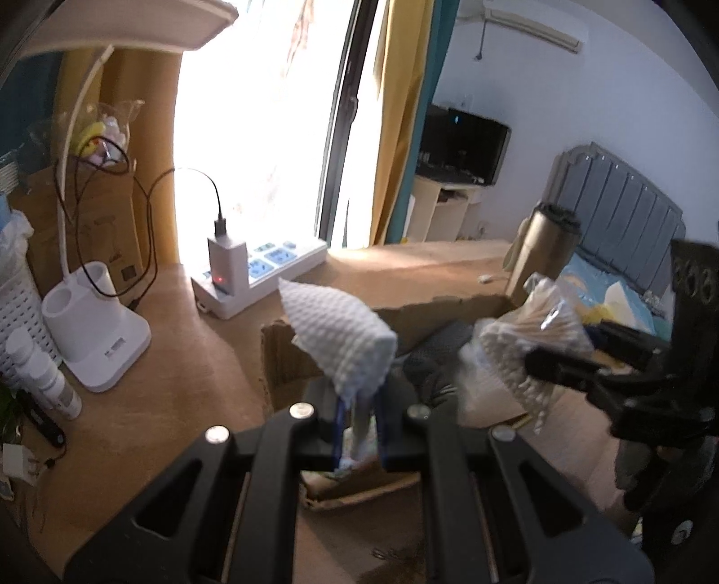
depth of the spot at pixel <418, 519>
around 14.3 cm
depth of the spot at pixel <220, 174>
around 92.3 cm
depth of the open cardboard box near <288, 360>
around 20.5 cm
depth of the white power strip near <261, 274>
around 30.2 cm
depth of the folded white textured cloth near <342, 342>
around 9.0 cm
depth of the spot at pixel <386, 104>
around 73.3 cm
